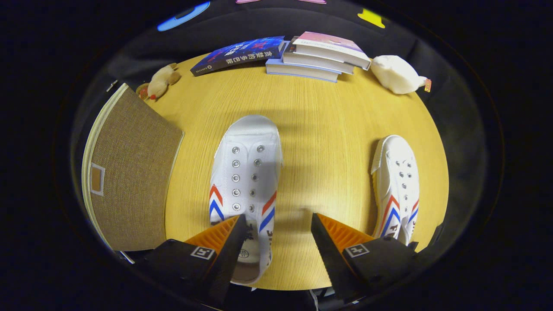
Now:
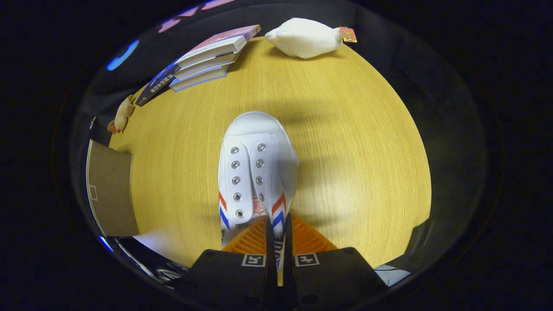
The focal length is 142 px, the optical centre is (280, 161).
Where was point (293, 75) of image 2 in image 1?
[393, 107]
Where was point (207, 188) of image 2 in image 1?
[358, 193]
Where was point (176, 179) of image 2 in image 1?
[313, 180]
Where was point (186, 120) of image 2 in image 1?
[310, 113]
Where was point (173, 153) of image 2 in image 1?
[299, 147]
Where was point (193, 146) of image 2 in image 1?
[335, 147]
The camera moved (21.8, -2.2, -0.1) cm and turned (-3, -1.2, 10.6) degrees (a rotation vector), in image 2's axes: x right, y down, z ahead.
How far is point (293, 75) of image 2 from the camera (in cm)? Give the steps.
Match in image 1: (393, 107)
Lens distortion: too large to triangulate
Depth: about 22.0 cm
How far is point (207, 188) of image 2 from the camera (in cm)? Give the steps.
Match in image 1: (358, 193)
Lens distortion: too large to triangulate
Depth: about 17.1 cm
